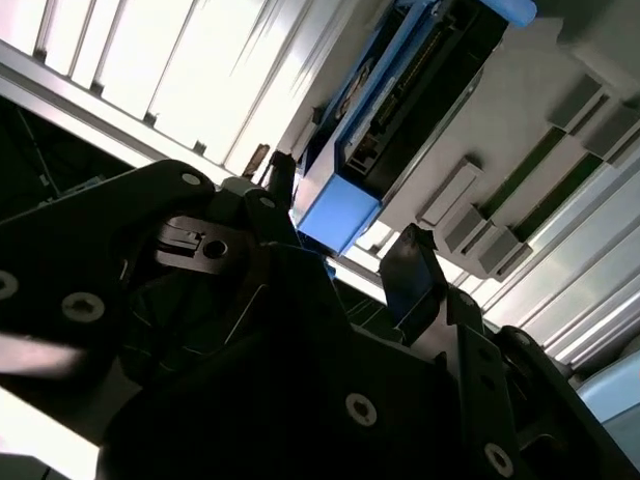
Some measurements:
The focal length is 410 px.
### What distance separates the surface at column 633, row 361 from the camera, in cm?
~35.0 cm

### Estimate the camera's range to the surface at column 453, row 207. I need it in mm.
~303 mm

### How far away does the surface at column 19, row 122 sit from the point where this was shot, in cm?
~109.8 cm

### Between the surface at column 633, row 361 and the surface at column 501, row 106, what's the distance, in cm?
~25.5 cm

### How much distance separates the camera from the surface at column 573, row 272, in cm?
~34.7 cm

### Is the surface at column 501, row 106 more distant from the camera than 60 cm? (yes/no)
no

